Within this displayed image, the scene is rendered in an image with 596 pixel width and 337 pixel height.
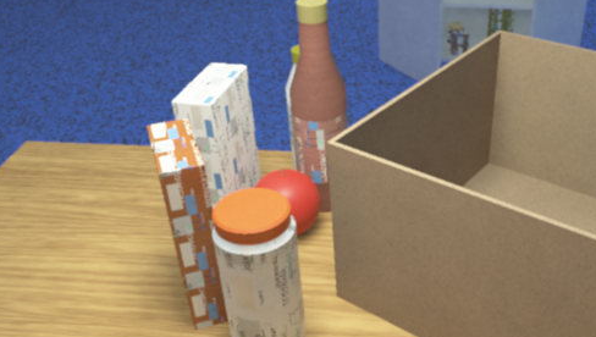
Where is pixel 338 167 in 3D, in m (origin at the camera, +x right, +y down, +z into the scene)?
(0.034, 0.000, 0.571)

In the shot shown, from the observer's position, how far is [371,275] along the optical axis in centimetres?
60.5

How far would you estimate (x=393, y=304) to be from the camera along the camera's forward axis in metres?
0.603

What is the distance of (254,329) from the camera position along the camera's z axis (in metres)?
0.570

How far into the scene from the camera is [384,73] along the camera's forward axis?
2.617 m

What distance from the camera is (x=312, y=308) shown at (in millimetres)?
645

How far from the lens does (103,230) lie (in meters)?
0.781

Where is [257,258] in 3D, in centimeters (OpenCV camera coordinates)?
(-3.1, 6.9, 53.0)

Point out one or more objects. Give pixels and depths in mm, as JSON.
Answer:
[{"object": "box", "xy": [189, 219], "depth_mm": 572}, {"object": "bottle", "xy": [316, 97], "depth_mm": 703}, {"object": "jar", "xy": [259, 271], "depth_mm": 537}]

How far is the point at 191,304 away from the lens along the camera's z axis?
2.022 feet

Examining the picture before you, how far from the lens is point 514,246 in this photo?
481mm

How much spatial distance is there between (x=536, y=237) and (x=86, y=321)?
422 millimetres
